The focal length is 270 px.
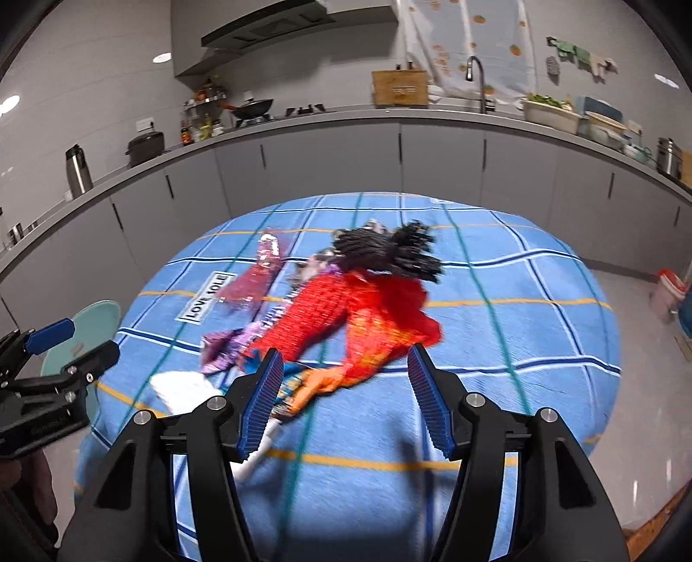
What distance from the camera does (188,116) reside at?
1690 millimetres

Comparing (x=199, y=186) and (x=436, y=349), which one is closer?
(x=436, y=349)

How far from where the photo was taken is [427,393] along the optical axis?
87mm

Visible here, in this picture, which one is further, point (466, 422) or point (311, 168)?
point (311, 168)

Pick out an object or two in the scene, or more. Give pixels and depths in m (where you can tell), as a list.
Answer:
- pink wrapper [260,277]: 0.283 m
- red-lidded tub [668,294]

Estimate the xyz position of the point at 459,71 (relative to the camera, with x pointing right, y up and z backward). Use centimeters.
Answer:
(79.7, 144.0, -124.5)

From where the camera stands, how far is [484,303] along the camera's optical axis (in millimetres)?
238

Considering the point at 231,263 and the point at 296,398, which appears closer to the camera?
the point at 296,398

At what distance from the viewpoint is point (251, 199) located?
66.94 inches

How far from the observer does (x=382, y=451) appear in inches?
5.49

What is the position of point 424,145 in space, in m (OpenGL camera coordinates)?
(0.410, 0.689, -1.161)

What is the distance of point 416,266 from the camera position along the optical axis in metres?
0.167

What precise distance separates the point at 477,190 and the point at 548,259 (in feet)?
3.705

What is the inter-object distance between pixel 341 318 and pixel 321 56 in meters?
2.068

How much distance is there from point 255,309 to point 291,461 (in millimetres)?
169

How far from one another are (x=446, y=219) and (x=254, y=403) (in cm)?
38.9

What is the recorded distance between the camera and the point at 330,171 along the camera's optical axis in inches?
55.70

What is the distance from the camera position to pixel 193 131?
1776 millimetres
